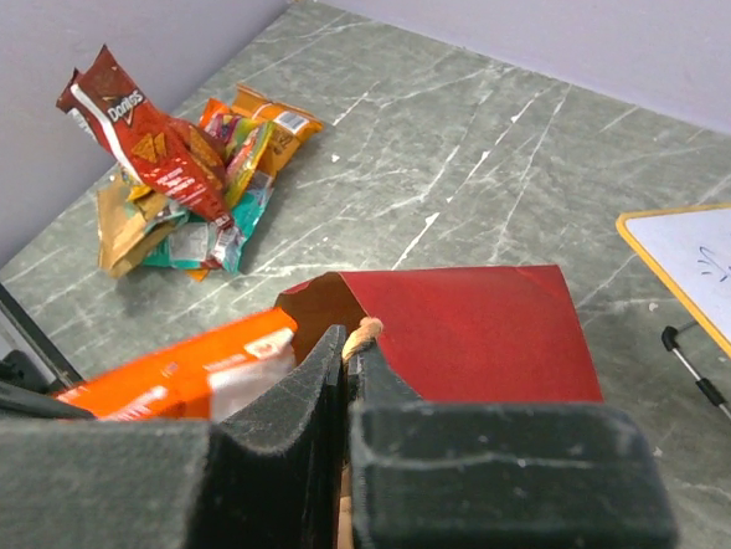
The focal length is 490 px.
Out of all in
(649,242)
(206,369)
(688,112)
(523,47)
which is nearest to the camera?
(206,369)

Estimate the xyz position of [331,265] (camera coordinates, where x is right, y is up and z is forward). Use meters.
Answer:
(-0.041, 0.011, 0.607)

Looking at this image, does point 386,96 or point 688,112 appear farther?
point 386,96

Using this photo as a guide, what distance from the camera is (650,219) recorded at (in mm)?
421

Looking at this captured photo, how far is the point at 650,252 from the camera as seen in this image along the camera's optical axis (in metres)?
0.38

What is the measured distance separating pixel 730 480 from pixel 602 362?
0.14 metres

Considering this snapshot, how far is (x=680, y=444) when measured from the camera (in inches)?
17.11

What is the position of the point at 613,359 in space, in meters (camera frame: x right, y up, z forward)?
(0.249, -0.085, 0.483)

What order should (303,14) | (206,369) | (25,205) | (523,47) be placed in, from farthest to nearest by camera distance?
(303,14) > (25,205) > (523,47) > (206,369)

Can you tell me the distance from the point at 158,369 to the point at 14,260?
0.66 metres

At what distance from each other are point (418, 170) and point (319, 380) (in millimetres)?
578

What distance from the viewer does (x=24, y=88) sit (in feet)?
2.20

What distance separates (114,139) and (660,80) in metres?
0.66

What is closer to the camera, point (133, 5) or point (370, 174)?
point (370, 174)

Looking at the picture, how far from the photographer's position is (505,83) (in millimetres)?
692

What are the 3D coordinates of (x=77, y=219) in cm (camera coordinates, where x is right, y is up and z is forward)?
(-44.0, 8.4, 74.5)

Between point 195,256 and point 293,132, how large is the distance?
0.22 m

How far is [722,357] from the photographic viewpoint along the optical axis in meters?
0.46

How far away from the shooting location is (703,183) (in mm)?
553

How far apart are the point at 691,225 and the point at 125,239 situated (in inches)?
24.61

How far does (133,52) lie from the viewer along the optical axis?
29.82 inches

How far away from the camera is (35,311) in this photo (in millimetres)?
675

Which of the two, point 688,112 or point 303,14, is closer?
point 688,112
